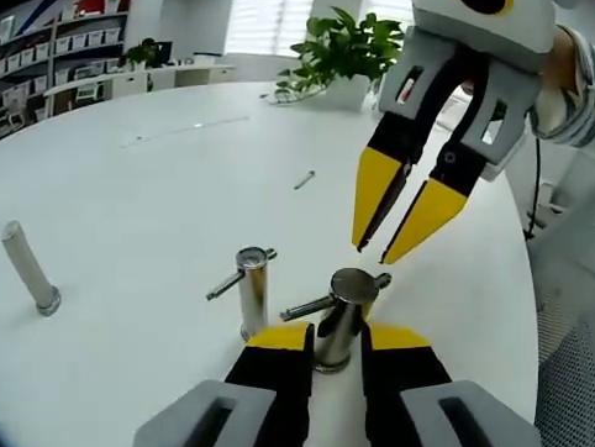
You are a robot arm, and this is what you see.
The distance between the camera and the spot at pixel (198,4) comes out to 3.392 m.
The distance between the camera and the spot at pixel (420,208) comes out to 0.107 m.
The distance between the camera and the spot at pixel (179,226) comes out to 0.213 m.
The distance between the camera and the spot at pixel (354,132) comes out to 0.546 m.
The distance between the camera and the spot at pixel (206,329) comes out to 0.141 m.
The distance between the camera and the spot at pixel (231,15) comes out to 3.053 m.
